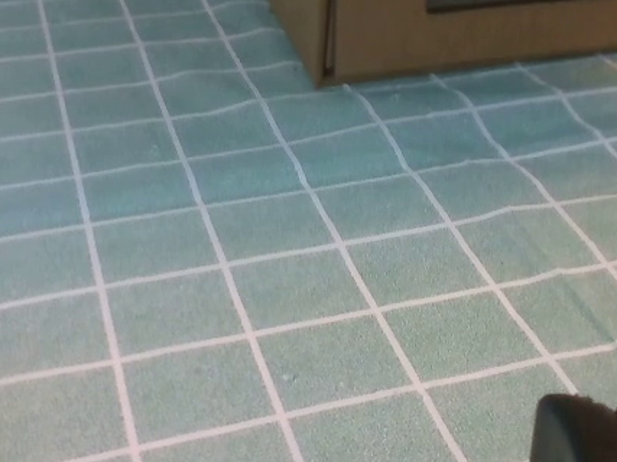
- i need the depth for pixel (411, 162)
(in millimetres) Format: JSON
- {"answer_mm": 392}
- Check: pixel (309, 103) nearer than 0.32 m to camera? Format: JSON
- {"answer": false}
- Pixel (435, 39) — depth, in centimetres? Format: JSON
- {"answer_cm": 43.8}
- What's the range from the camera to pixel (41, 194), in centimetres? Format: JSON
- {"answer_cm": 36.5}
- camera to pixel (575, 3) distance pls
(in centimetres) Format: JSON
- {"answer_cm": 44.8}
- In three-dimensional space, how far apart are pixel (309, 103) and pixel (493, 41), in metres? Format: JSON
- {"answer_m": 0.098}
